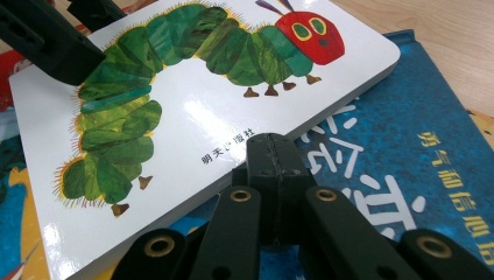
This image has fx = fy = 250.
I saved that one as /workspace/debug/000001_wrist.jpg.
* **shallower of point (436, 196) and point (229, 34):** point (436, 196)
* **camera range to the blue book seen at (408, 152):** 111 millimetres
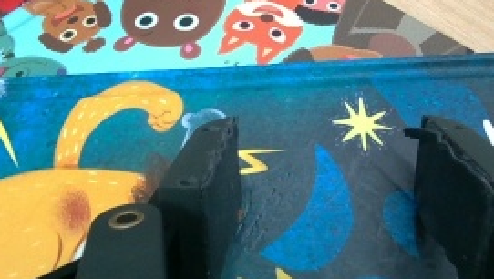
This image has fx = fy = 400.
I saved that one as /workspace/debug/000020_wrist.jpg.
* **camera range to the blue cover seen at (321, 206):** 106 millimetres
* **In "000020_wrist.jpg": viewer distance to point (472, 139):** 76 millimetres
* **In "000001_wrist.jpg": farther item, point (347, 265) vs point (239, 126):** point (239, 126)
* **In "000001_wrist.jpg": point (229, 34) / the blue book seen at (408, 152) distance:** 108 millimetres
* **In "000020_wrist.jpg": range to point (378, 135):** 114 millimetres
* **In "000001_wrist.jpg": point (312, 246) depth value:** 66 millimetres
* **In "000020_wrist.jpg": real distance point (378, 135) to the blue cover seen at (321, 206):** 28 millimetres
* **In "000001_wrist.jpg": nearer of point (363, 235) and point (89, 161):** point (363, 235)
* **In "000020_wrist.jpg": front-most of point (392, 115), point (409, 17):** point (392, 115)
